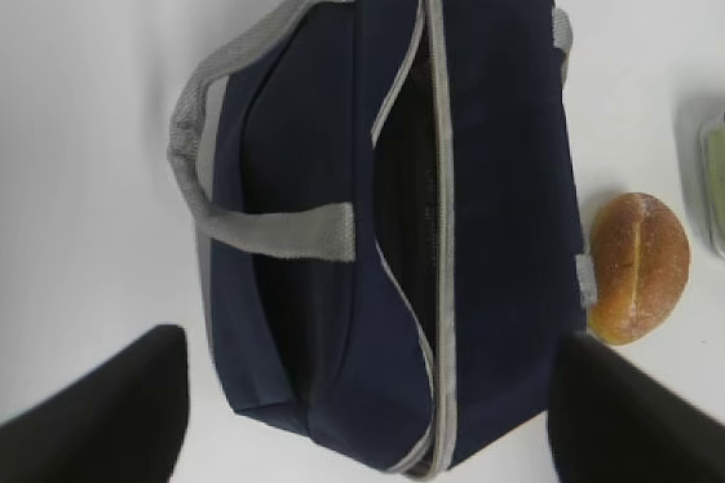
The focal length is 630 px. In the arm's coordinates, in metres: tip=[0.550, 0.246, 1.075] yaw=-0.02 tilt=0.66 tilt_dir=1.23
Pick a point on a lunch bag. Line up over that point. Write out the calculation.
Lunch bag: at (402, 191)
Where the gripper would land: (267, 385)
Error right in the picture ~ 0.046 m
Error up in the picture ~ 0.081 m
Picture right, in the arm's axes = (cos(yaw), sin(yaw)) = (cos(-0.02), sin(-0.02)) = (1.000, -0.020)
Picture up, in the arm's axes = (-sin(yaw), cos(yaw)) = (0.020, 1.000)
Move = error right * picture right + error up * picture up = 0.046 * (1.000, -0.020) + 0.081 * (0.020, 1.000) = (0.048, 0.080) m
New position = tip + move = (0.550, 0.246) + (0.048, 0.080) = (0.598, 0.326) m
Distance to move = sqrt(0.048**2 + 0.080**2) = 0.093 m
Lined up already (within 0.02 m)? 0.093 >= 0.02, so no
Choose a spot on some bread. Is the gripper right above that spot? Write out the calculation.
Bread: at (637, 266)
Where the gripper would land: (267, 385)
Error right in the picture ~ 0.254 m
Error up in the picture ~ 0.082 m
Picture right, in the arm's axes = (cos(yaw), sin(yaw)) = (cos(-0.02), sin(-0.02)) = (1.000, -0.020)
Picture up, in the arm's axes = (-sin(yaw), cos(yaw)) = (0.020, 1.000)
Move = error right * picture right + error up * picture up = 0.254 * (1.000, -0.020) + 0.082 * (0.020, 1.000) = (0.256, 0.077) m
New position = tip + move = (0.550, 0.246) + (0.256, 0.077) = (0.806, 0.323) m
Distance to move = sqrt(0.256**2 + 0.077**2) = 0.267 m
Lined up (within 0.02 m)? 0.267 >= 0.02, so no
